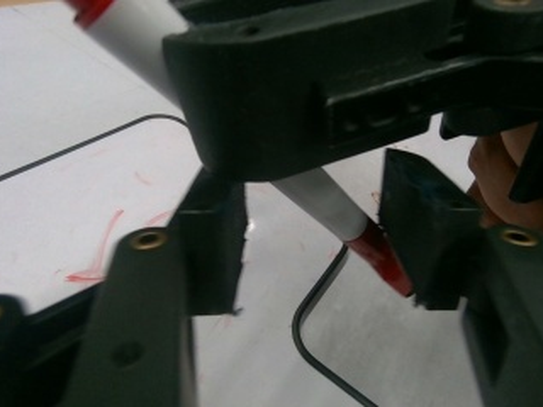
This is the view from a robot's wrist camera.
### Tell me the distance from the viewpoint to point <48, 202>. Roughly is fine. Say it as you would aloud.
Nineteen centimetres

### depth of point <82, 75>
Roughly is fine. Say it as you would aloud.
Twenty-eight centimetres

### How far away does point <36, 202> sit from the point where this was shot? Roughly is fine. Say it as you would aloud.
Nineteen centimetres

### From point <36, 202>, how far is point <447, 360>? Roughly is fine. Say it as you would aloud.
Twenty-two centimetres

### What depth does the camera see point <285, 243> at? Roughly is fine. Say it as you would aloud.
Twenty centimetres

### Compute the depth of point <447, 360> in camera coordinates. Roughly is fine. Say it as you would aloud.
Eighteen centimetres

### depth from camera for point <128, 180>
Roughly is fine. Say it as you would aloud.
Twenty-one centimetres

